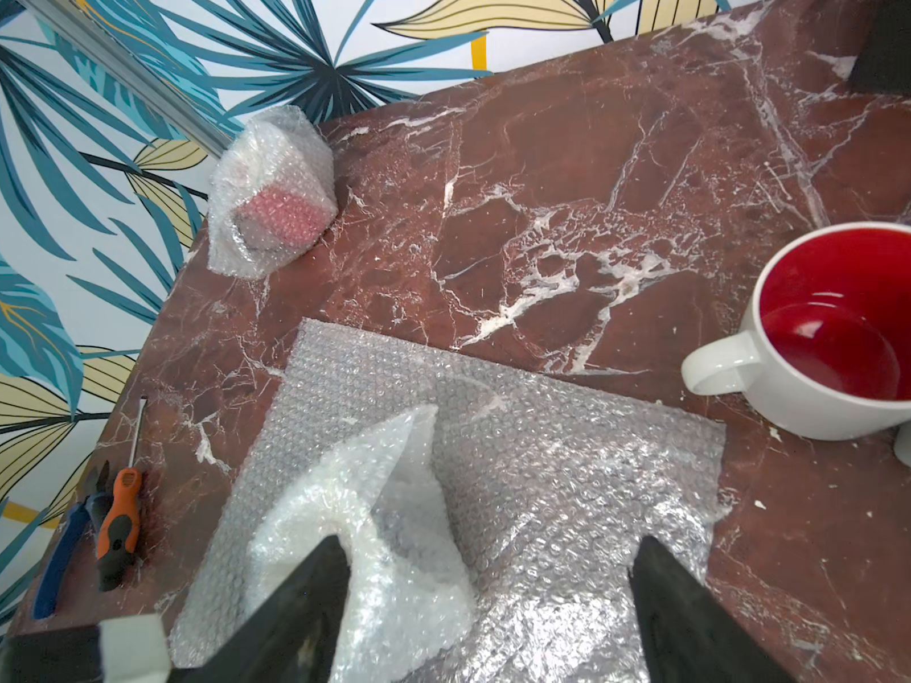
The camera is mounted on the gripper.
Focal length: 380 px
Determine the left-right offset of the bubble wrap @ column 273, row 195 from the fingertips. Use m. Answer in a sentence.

The horizontal offset in the image from the tool tip to the bubble wrap @ column 273, row 195 is 0.229 m left.

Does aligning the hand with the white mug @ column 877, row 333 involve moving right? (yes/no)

yes

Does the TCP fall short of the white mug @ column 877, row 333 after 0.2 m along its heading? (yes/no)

no

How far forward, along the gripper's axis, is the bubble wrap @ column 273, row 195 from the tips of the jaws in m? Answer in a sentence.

The approach depth from the fingertips to the bubble wrap @ column 273, row 195 is about 0.363 m.

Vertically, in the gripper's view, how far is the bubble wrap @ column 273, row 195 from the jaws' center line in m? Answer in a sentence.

From the hand camera's perspective, the bubble wrap @ column 273, row 195 is offset from the gripper centerline by 0.031 m up.

